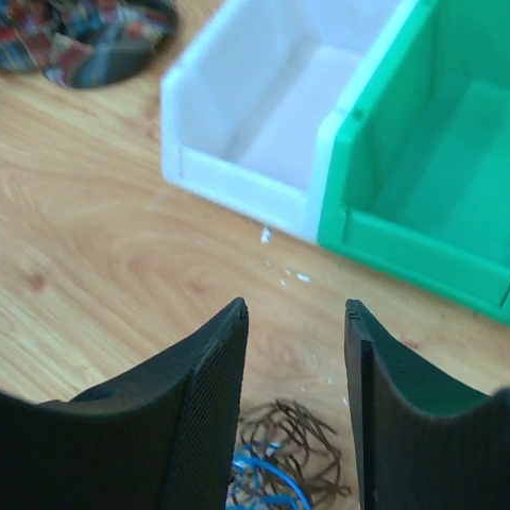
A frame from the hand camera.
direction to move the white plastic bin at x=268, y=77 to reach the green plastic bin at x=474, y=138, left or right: right
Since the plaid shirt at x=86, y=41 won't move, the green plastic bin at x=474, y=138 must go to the left in the image to meet it.
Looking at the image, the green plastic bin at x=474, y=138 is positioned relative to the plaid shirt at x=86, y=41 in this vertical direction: down.
